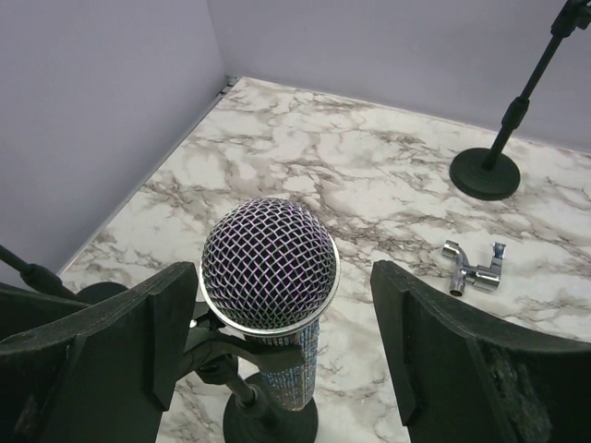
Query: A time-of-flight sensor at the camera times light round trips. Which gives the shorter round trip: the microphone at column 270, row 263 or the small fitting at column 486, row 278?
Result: the microphone
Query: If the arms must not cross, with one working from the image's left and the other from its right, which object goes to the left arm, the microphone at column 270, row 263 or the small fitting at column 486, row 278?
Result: the microphone
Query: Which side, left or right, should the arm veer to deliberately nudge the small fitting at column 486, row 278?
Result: right
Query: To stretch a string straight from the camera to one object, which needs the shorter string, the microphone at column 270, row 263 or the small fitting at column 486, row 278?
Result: the microphone
